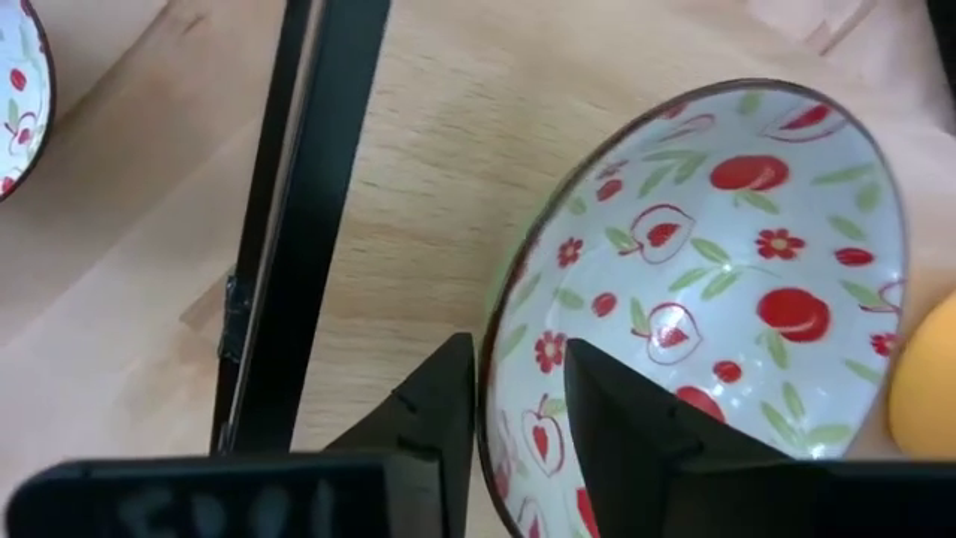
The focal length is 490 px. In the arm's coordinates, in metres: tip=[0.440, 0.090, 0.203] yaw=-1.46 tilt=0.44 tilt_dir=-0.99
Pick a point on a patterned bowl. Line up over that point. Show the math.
Patterned bowl: pixel (711, 256)
Spot straight below the gripper: (464, 318)
Error right in the image ≈ 0.075 m
Error up in the image ≈ 0.018 m
Image right, in the arm's axes = (cos(yaw), sin(yaw)) = (cos(-1.46), sin(-1.46)) = (0.111, -0.994)
Image up, in the arm's axes = (-sin(yaw), cos(yaw)) = (0.994, 0.111)
Move = error right * image right + error up * image up = 0.075 * (0.111, -0.994) + 0.018 * (0.994, 0.111) = (0.026, -0.073) m
Target = tip + move = (0.440, 0.090) + (0.026, -0.073) = (0.466, 0.017) m
Distance to move = sqrt(0.026^2 + (-0.073)^2) = 0.077 m
Lined up before moving (within 0.02 m)? 0.077 >= 0.02, so no
